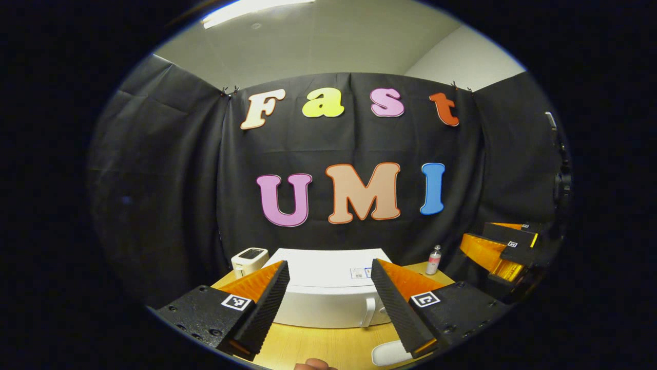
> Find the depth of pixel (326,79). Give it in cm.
78
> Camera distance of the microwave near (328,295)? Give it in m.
0.30
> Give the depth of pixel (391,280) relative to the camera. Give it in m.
0.10
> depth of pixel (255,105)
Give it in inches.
31
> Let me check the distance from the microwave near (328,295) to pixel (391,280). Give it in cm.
28
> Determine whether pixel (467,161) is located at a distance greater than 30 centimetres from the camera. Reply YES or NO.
YES
